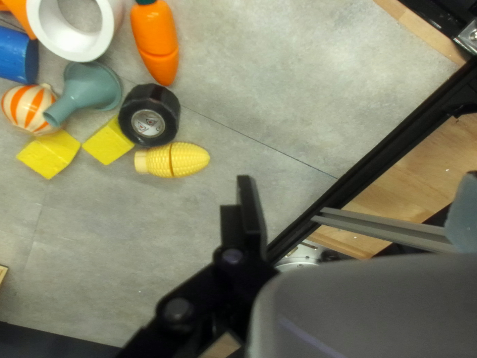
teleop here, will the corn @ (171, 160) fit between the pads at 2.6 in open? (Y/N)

Y.

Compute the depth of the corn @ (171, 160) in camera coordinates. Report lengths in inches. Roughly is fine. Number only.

14

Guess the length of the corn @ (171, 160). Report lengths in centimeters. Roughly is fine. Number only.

8

